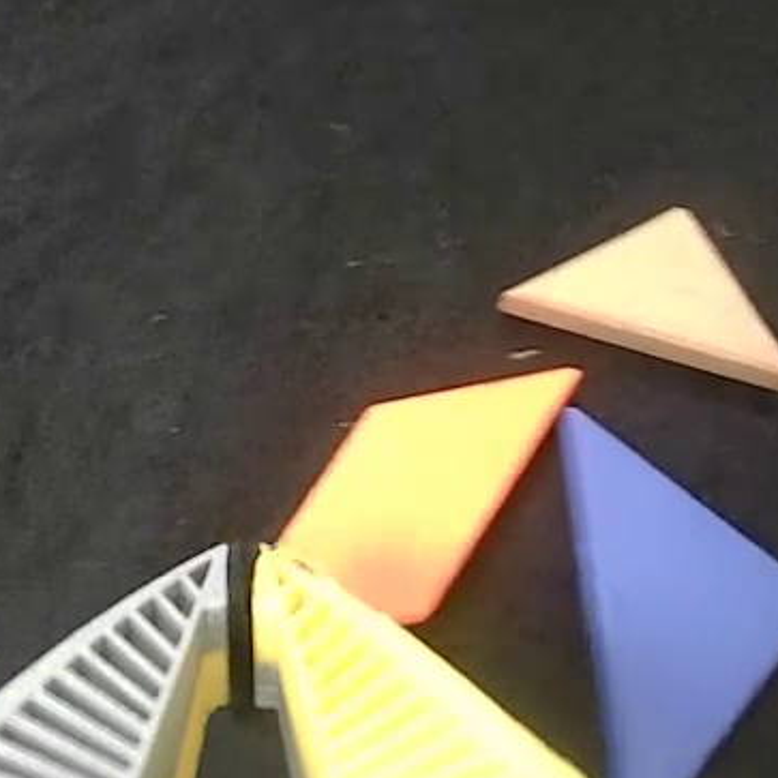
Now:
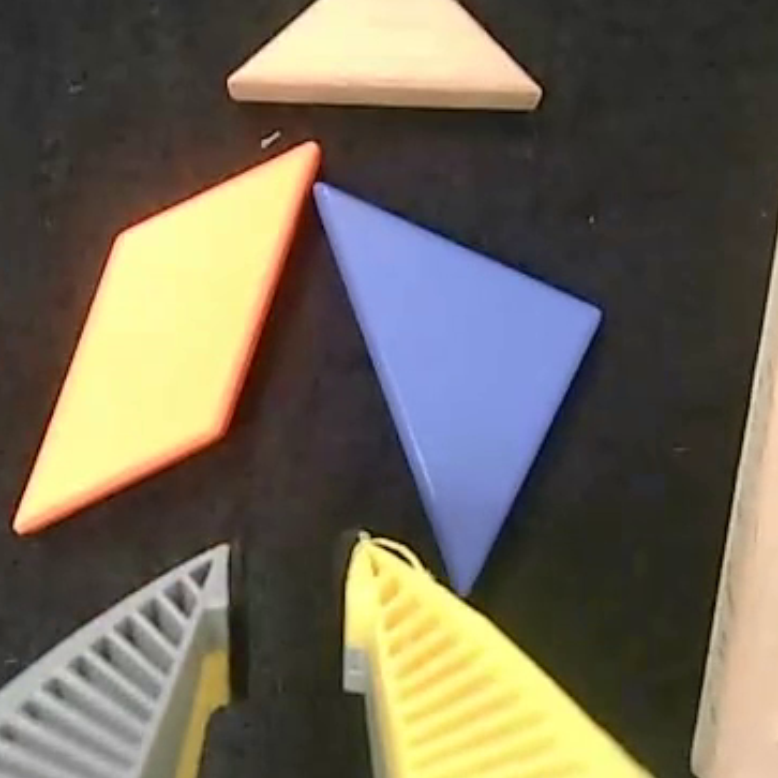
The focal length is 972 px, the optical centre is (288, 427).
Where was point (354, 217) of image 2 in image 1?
[595, 443]
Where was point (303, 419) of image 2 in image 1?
[501, 625]
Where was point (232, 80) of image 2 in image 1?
[504, 294]
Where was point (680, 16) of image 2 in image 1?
out of view
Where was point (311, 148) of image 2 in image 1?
[572, 374]
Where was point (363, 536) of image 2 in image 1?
hidden
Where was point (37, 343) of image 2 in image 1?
[258, 484]
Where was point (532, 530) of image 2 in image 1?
out of view
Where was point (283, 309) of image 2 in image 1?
[504, 514]
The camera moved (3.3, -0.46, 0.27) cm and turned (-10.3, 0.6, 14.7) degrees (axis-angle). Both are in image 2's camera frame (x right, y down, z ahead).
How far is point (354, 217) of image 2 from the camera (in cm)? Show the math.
Same point in image 1: (595, 443)
Lens distortion: small
Corrected for the turn = (595, 443) rotated by (10.3, -0.6, -14.7) degrees = (561, 190)
Disparity in x = 561 − 354 = 207 px
Pixels from centre = 561 − 288 = 273 px
Depth = (focal length × move right − pixels from centre × move ahead) ÷ disparity = (972 × 3.3 − 273 × 0.27) ÷ 207 = (3207.6 − 73.71) ÷ 207 = 3133.89 ÷ 207 = 15.1 cm
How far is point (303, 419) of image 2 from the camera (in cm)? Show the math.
Same point in image 1: (501, 625)
Lens distortion: small
Corrected for the turn = (501, 625) rotated by (10.3, -0.6, -14.7) degrees = (508, 391)
Disparity in x = 508 − 303 = 205 px
Pixels from centre = 508 − 288 = 220 px
Depth = (focal length × move right − pixels from centre × move ahead) ÷ disparity = (972 × 3.3 − 220 × 0.27) ÷ 205 = (3207.6 − 59.4) ÷ 205 = 3148.2 ÷ 205 = 15.4 cm
